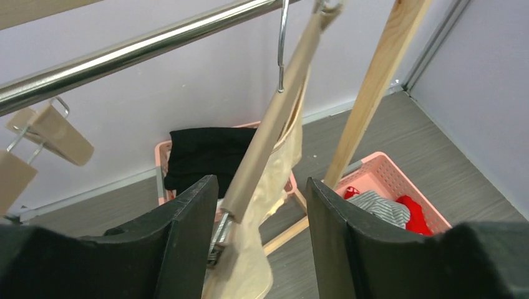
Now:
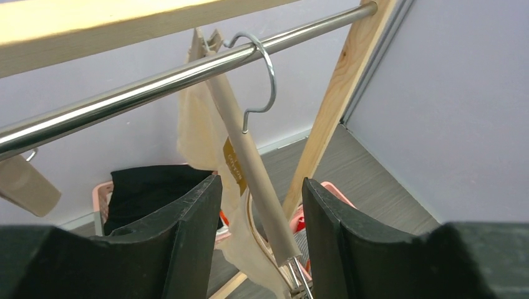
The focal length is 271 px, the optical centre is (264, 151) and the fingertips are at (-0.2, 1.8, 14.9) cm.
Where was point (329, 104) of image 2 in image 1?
[379, 62]
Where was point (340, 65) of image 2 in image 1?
[394, 15]
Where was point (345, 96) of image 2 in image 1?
[398, 52]
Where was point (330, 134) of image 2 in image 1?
[380, 96]
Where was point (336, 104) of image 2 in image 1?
[387, 61]
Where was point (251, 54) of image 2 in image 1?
[274, 1]
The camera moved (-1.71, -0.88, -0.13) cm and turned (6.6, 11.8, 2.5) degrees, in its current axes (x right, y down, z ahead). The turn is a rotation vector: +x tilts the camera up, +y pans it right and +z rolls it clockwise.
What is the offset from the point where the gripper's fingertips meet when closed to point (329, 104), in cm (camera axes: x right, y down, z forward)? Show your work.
Same point in image 1: (379, 62)
Lens distortion: small, but the shift is too small to rely on once the turn is undone
Depth ≈ 29.5 cm
Right of the camera = (x − centre x) × depth / focal length = (329 − 264) × 29.5 / 271 = 7.1 cm
Down from the camera = (y − centre y) × depth / focal length = (104 − 151) × 29.5 / 271 = -5.1 cm
Offset = (right, down, depth) − fingertips = (7.1, -5.1, 29.5) − (-0.2, 1.8, 14.9) = (7.3, -6.9, 14.6) cm
Is that point where the fingertips would close? no
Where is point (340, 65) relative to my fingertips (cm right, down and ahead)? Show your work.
Same point in image 1: (394, 15)
Lens distortion: small
Without the rotation = (394, 15) rotated by (-6.6, -11.8, -2.5) degrees = (322, 56)
Disparity in x = 322 − 340 = -18 px
Pixels from centre = 322 − 264 = 58 px
Depth = (focal length × move right − pixels from centre × move ahead) / disparity = (271 × (-1.71) − 58 × (-0.13)) / (-18) = (-463.41 − (-7.54)) / (-18) = -455.87 / (-18) = 25.3 cm
Right of the camera = (x − centre x) × depth / focal length = (340 − 264) × 25.3 / 271 = 7.1 cm
Down from the camera = (y − centre y) × depth / focal length = (65 − 151) × 25.3 / 271 = -8.0 cm
Offset = (right, down, depth) − fingertips = (7.1, -8.0, 25.3) − (-0.2, 1.8, 14.9) = (7.3, -9.8, 10.4) cm
Is that point where the fingertips would close? no
